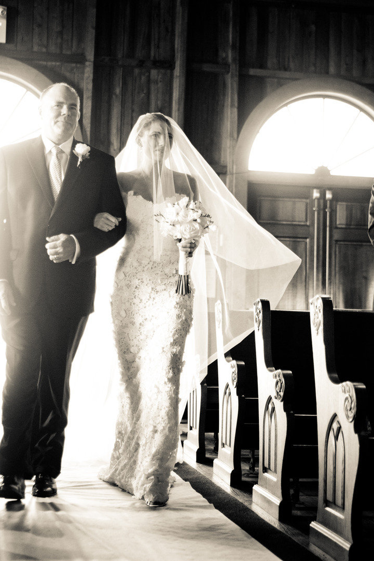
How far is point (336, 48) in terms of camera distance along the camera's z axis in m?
7.86

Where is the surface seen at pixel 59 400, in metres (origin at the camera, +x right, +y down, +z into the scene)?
(-0.58, 0.55, 2.92)

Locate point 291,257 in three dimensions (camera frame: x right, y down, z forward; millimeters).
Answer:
(631, -136, 3878)

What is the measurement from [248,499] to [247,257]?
4.59ft

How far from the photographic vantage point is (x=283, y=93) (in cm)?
764

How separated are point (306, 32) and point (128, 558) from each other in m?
7.10

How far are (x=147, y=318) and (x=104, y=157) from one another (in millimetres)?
849

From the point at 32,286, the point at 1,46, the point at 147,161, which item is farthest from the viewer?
the point at 1,46

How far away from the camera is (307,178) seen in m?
7.68

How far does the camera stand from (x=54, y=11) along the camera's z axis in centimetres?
729

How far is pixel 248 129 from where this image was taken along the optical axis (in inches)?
297

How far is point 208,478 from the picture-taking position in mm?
3776

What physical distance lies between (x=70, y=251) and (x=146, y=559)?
135cm

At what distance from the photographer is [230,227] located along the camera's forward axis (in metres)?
3.92

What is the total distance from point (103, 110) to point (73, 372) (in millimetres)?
4200

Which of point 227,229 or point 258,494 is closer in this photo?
point 258,494

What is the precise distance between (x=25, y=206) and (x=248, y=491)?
1.91 metres

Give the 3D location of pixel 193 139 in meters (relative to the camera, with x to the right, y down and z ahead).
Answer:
(0.08, -1.64, 7.45)

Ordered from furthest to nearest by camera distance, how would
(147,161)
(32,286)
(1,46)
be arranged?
(1,46)
(147,161)
(32,286)

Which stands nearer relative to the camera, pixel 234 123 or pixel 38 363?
pixel 38 363

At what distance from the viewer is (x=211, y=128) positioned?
752 cm

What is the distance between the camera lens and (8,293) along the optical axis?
2841 mm
